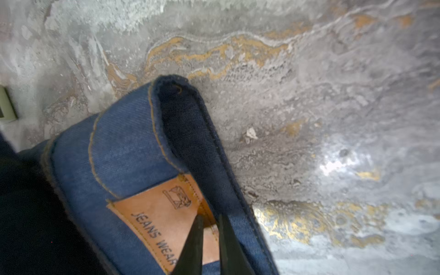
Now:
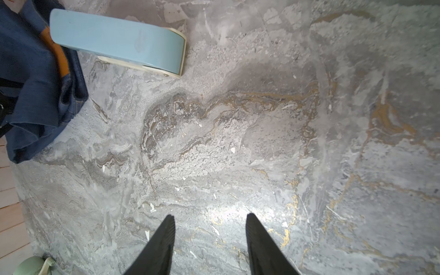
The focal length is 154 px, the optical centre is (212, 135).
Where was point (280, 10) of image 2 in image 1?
[26, 24]
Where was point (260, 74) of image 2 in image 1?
[47, 85]
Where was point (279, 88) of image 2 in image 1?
[60, 90]
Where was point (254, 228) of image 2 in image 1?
on the gripper
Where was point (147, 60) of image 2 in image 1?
out of view
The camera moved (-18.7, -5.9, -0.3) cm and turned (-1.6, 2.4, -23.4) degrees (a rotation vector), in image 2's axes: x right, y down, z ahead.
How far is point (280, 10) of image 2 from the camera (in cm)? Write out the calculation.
Match in image 1: (26, 24)
Lens distortion: small, but non-square pixels can throw off triangulation
Depth ≈ 13.7 cm
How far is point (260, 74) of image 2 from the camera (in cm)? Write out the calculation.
Match in image 1: (47, 85)
Lens distortion: small
Corrected for the turn = (47, 85) rotated by (1.6, -2.4, 23.4) degrees = (67, 11)
Parallax in x = 67 − 260 = -193 px
Pixels from centre = 67 − 212 = -145 px
Depth = (focal length × move right − pixels from centre × move ahead) ÷ parallax = (154 × (-18.7) − (-145) × (-0.3)) ÷ (-193) = (-2879.8 − 43.5) ÷ (-193) = -2923.3 ÷ (-193) = 15.1 cm
